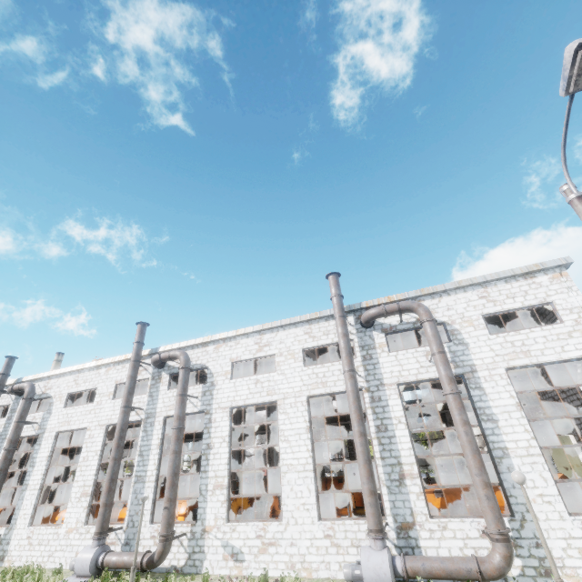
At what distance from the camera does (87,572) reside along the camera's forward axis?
530 inches

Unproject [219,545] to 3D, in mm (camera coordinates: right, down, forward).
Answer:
(-3271, 11648, 13336)

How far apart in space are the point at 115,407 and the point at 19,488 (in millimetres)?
30874

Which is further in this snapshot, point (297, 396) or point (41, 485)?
point (41, 485)

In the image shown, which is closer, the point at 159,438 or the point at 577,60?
the point at 577,60

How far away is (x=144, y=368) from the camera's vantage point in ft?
64.4

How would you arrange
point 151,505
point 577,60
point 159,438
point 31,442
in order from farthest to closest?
point 31,442 > point 159,438 > point 151,505 > point 577,60

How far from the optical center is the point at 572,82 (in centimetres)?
547

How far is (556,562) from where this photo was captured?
9.64 m

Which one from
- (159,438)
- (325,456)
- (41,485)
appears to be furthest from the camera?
(325,456)

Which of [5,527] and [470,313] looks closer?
[470,313]

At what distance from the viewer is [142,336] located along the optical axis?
64.1ft

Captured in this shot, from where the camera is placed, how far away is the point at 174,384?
2595 cm

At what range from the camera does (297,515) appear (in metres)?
12.8

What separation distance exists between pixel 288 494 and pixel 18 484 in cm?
4214

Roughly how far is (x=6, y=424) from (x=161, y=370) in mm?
14086

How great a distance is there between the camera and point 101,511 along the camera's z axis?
14.7m

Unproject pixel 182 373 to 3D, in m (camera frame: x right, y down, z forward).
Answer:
(-6.28, 4.75, 16.81)

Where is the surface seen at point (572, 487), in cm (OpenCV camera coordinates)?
(1175, 822, 1215)

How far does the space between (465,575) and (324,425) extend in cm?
2152

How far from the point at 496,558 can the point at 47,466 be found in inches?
968

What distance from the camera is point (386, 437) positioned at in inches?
509

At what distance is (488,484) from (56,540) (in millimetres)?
22096
